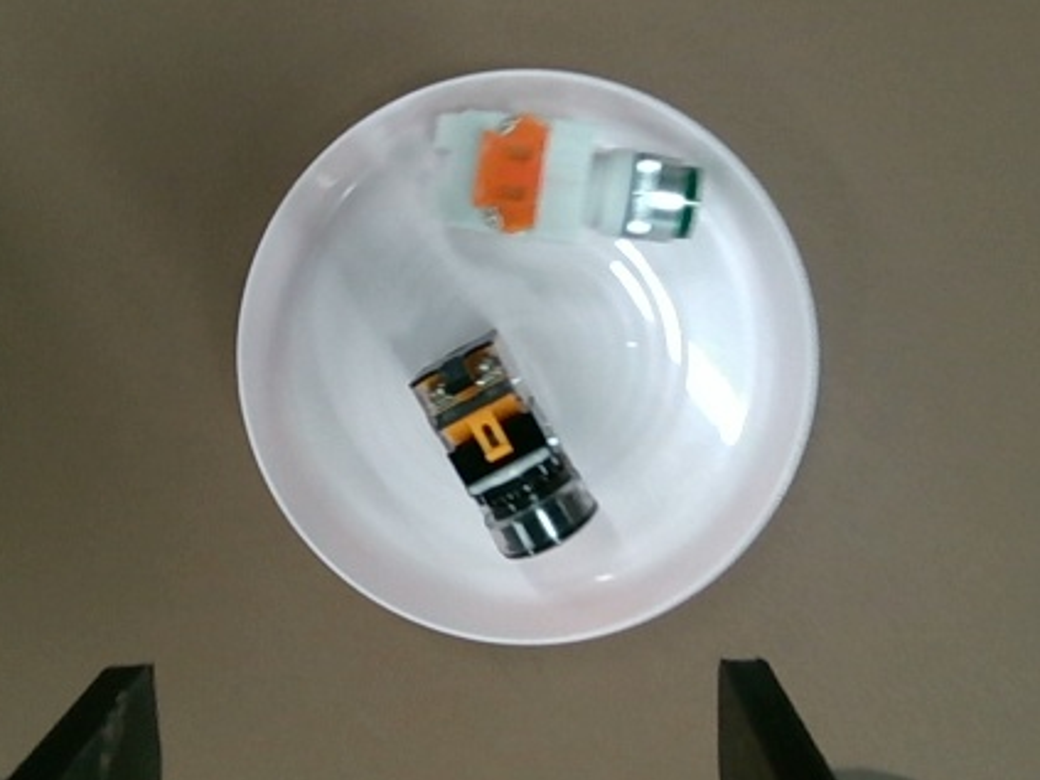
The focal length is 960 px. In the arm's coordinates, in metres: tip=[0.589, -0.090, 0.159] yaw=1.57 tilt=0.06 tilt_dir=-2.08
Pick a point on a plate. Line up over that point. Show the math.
Plate: pixel (667, 353)
Spot straight below the gripper: (484, 490)
Offset right in the image ≈ 0.059 m
Offset up in the image ≈ 0.039 m
Image right, in the arm's axes = (cos(yaw), sin(yaw)) = (cos(1.57), sin(1.57)) = (0.001, 1.000)
Image up, in the arm's axes = (-sin(yaw), cos(yaw)) = (-1.000, 0.001)
Move = offset right × image right + offset up × image up = 0.059 × (0.001, 1.000) + 0.039 × (-1.000, 0.001) = (-0.039, 0.059) m
Goal = tip + move = (0.589, -0.090) + (-0.039, 0.059) = (0.550, -0.031) m
Distance to move = √((-0.039)² + 0.059²) = 0.071 m
Lined up before moving (within 0.02 m)? 0.071 ≥ 0.02, so no
